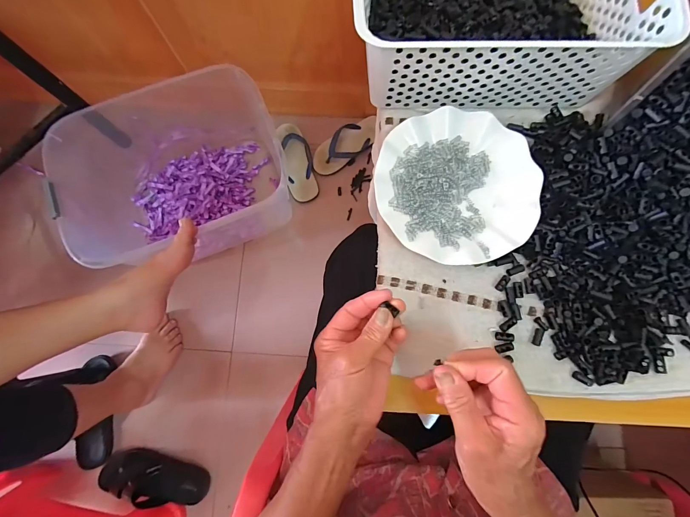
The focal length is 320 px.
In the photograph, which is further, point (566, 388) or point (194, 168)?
point (194, 168)

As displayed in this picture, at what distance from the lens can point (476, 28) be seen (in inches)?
13.96

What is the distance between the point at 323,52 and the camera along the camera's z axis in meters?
0.749

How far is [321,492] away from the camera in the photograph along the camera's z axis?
0.284 m

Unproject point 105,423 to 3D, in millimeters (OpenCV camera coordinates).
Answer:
(-568, 391, 769)

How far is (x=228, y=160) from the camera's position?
89.9 cm

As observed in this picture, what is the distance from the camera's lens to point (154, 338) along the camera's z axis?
2.628 feet

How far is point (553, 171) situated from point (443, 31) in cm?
19.8

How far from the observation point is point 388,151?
0.377m

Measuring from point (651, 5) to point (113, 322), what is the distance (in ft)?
2.653

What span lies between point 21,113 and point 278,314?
978mm

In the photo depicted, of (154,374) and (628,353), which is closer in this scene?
(628,353)

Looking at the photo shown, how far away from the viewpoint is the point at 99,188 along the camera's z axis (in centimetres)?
92.9

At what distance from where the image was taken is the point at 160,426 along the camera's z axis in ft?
2.556

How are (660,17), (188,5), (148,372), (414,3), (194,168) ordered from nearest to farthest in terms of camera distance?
(660,17), (414,3), (188,5), (148,372), (194,168)

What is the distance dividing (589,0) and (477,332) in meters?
0.437

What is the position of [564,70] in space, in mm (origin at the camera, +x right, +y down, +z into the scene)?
(227, -194, 335)

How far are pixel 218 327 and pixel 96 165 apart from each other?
1.884 ft

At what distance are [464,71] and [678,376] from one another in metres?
0.391

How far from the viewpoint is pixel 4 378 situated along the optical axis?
0.434 meters

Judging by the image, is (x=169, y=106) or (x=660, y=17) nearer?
(x=660, y=17)

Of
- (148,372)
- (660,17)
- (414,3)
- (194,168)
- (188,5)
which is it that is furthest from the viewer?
(194,168)

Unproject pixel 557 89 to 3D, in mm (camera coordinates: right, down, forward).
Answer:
(240, -191, 366)
